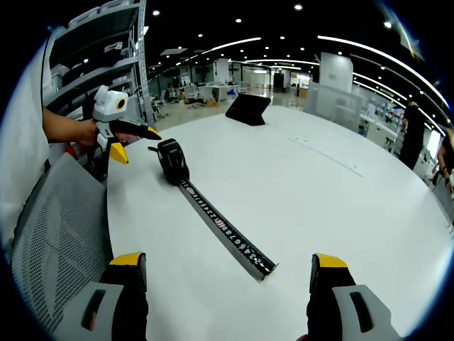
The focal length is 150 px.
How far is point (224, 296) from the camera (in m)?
0.143
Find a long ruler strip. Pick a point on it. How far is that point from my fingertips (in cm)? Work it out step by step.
Where the fingertips would meet: pixel (233, 249), depth ≈ 12.5 cm
Long ruler strip: pixel (257, 264), depth ≈ 16.3 cm
Forward = object depth − fingertip depth = 16.3 − 12.5 = 3.8 cm
Right of the fingertips ≈ 3.2 cm
Down from the fingertips ≈ 4.2 cm
Total distance = √(forward² + right² + down²) = √(3.8² + 3.2² + 4.2²) = 6.5 cm
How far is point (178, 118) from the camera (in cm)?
303.2
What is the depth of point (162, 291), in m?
0.141
